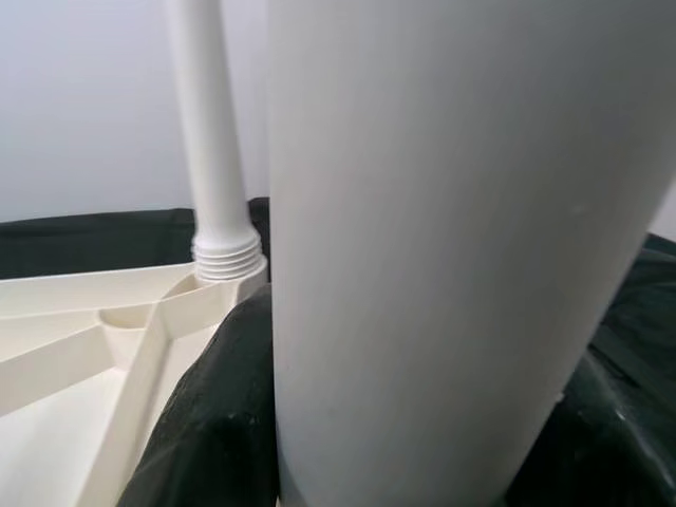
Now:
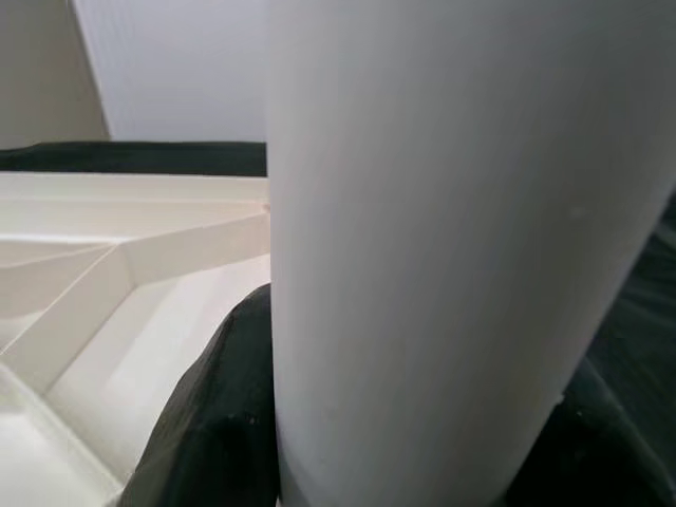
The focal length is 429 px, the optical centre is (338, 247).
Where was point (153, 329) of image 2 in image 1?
out of view
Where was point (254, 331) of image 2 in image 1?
on the gripper
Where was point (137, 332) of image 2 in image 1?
out of view
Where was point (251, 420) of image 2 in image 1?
on the gripper
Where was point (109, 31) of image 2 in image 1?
out of view
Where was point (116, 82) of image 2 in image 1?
out of view
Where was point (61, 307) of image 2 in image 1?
out of view
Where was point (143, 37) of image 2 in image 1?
out of view
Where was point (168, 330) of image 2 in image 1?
out of view
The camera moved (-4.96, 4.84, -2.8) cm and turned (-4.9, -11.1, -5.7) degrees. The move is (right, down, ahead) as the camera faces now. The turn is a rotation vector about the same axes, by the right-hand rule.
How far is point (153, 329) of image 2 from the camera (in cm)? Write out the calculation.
Same point in image 1: out of view, so can't triangulate
Depth by eye ≈ 22.3 cm
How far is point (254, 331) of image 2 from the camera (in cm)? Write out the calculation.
Same point in image 1: it moves with the camera, so can't triangulate
Depth by eye ≈ 6.7 cm
